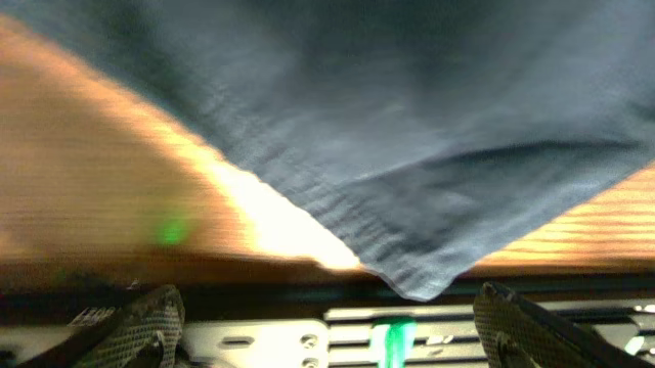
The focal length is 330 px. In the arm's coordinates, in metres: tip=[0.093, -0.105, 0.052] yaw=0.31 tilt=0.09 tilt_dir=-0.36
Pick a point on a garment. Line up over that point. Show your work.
Garment: pixel (437, 119)
Going straight down, the gripper lands at: (318, 193)
Gap right in the image ≈ 0.049 m
Gap up in the image ≈ 0.034 m
Image right, in the arm's axes = (cos(yaw), sin(yaw)) = (cos(0.31), sin(0.31)) = (0.952, 0.305)
Image up, in the arm's axes = (-sin(yaw), cos(yaw)) = (-0.305, 0.952)
Move = gap right × image right + gap up × image up = 0.049 × (0.952, 0.305) + 0.034 × (-0.305, 0.952) = (0.036, 0.047) m
Goal = tip + move = (0.093, -0.105) + (0.036, 0.047) = (0.129, -0.058) m
Length of the move = √(0.036² + 0.047²) = 0.059 m
Lined up before the move (within 0.02 m)? 0.059 ≥ 0.02, so no
